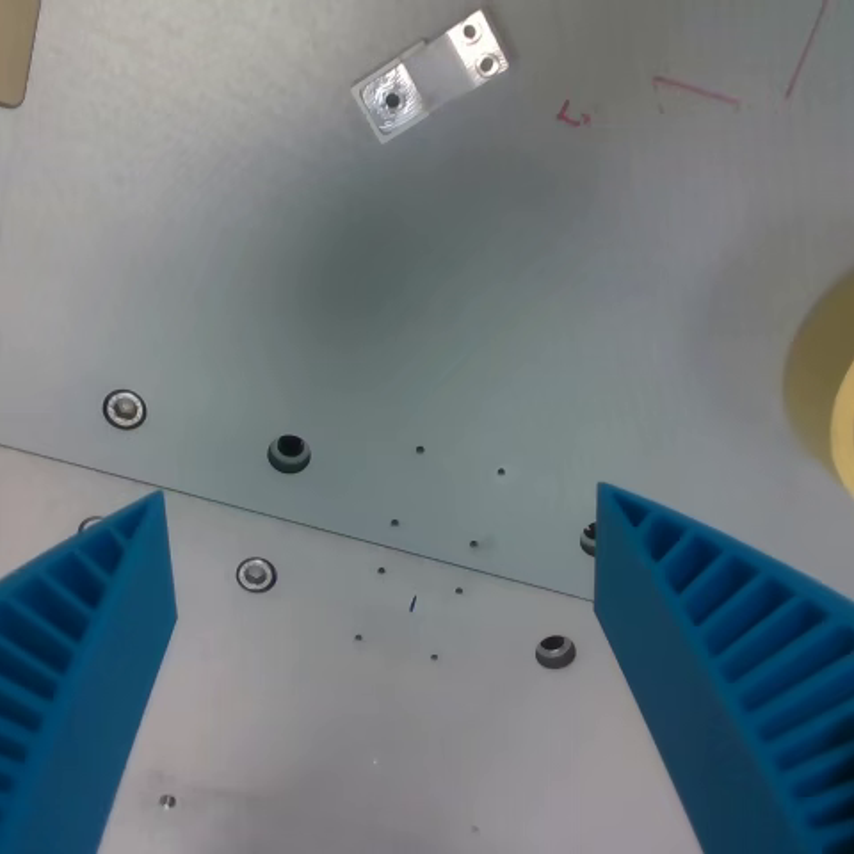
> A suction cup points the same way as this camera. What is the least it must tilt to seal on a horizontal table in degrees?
23
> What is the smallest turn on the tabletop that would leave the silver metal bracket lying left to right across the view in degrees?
29
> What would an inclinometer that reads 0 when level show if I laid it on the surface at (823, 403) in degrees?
89
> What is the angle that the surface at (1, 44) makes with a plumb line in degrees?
88
